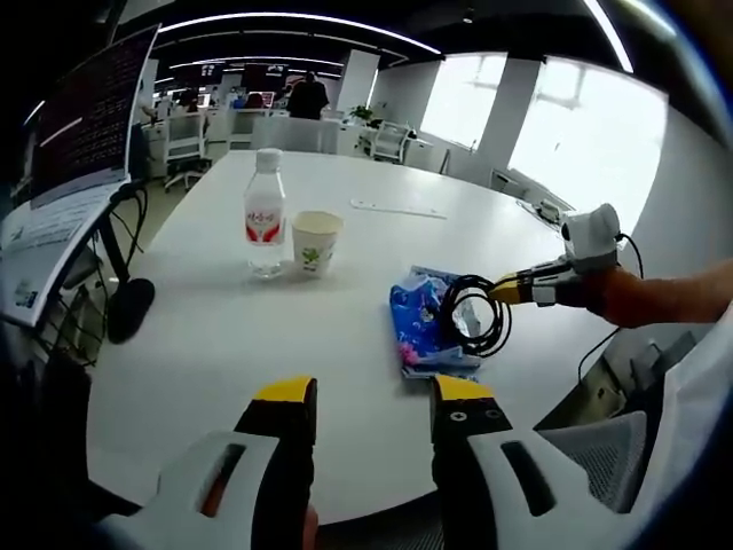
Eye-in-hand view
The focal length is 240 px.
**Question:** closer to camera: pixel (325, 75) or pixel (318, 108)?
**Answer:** Pixel (318, 108), it seems.

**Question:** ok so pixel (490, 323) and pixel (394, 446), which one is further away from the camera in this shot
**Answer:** The farther one is pixel (490, 323).

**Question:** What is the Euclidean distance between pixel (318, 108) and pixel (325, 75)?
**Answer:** The distance is about 140.7 inches.

